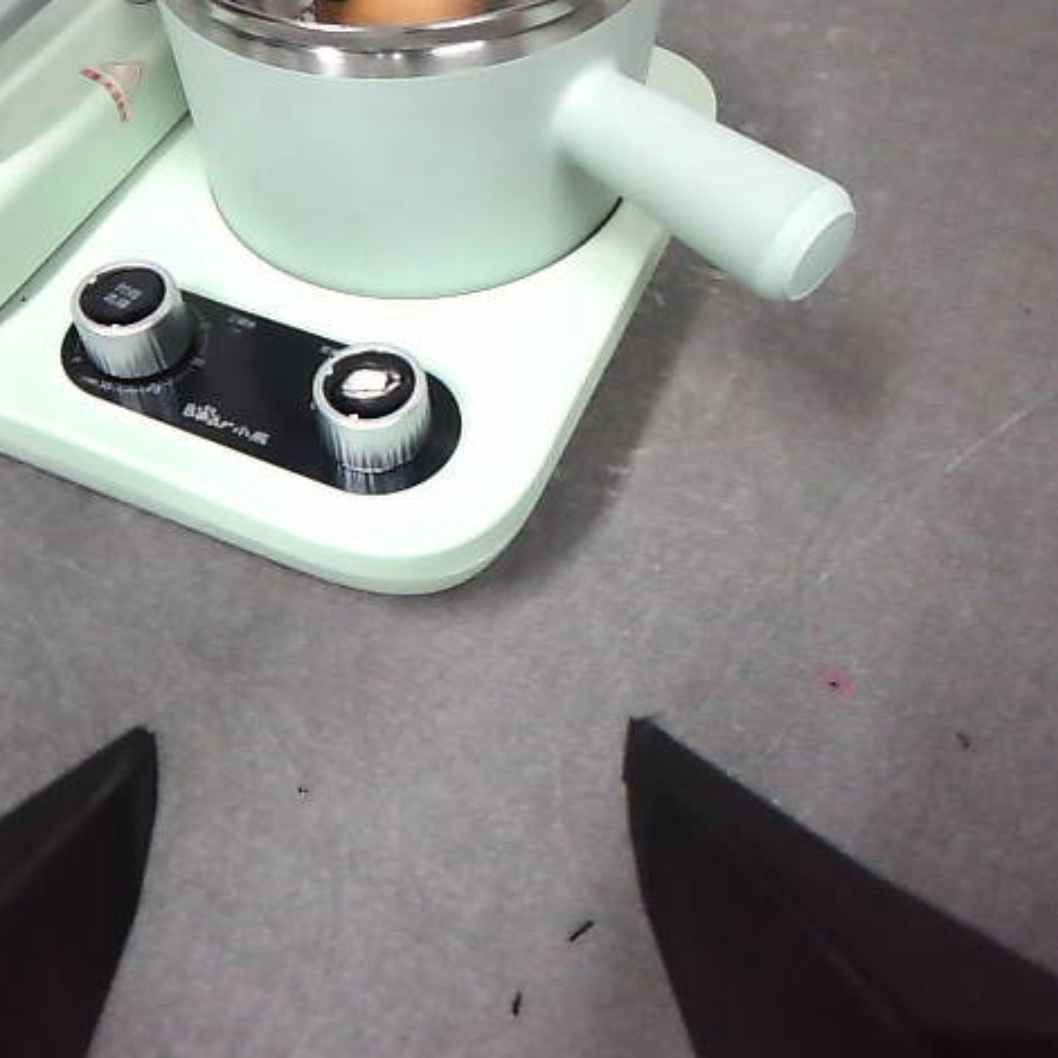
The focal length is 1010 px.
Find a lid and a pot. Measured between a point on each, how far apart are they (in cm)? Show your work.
Lid: pixel (255, 16), depth ≈ 26.7 cm
Pot: pixel (428, 158), depth ≈ 28.7 cm
Gap across the image ≈ 5.5 cm
Depth gap = 28.7 - 26.7 = 2.0 cm
Distance = √(gap across the image² + depth gap²) = √(5.5² + 2.0²) = 5.9 cm
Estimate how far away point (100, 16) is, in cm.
37.1
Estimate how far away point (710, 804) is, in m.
0.10
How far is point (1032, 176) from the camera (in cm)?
42.8
